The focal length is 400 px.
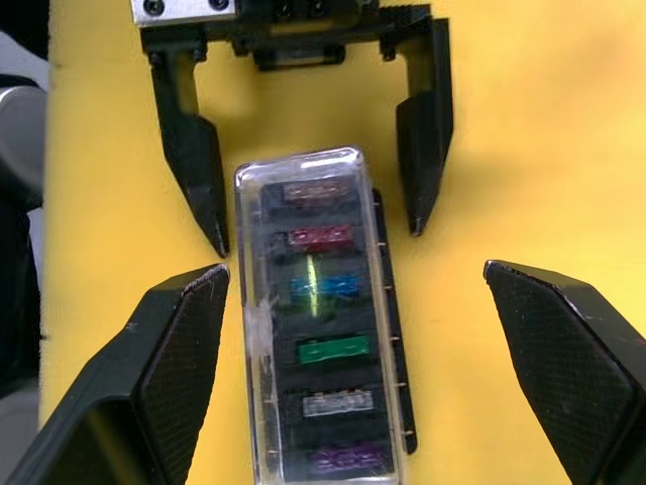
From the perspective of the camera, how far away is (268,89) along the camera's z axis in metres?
0.16

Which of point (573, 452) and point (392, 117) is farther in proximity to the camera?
point (392, 117)

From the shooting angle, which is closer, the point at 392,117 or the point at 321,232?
the point at 321,232

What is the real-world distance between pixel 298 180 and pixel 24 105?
0.937 ft

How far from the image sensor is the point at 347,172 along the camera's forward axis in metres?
0.12

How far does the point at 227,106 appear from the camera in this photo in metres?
0.16

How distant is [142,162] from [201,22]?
5.9 centimetres

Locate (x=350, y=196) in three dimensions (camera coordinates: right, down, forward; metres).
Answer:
(0.008, -0.013, 0.120)

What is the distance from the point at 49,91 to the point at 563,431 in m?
0.20

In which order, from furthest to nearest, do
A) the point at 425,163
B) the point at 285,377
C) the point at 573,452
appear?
1. the point at 425,163
2. the point at 285,377
3. the point at 573,452

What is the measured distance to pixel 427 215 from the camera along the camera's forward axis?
0.15 m

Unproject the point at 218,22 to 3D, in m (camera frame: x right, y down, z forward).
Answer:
(-0.033, -0.069, 0.124)

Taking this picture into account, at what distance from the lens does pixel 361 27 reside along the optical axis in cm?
13.6

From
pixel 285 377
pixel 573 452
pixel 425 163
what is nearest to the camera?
pixel 573 452

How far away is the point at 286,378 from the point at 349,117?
104mm

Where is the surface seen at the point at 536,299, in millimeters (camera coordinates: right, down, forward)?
(43, 12, 80)

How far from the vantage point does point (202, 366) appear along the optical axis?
8.2 cm

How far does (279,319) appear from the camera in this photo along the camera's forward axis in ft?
0.38

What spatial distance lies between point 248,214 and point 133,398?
69 millimetres

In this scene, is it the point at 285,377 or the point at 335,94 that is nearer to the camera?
the point at 285,377

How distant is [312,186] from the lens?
0.394 ft

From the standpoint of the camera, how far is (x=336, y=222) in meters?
0.12

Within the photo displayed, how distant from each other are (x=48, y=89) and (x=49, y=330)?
0.322ft
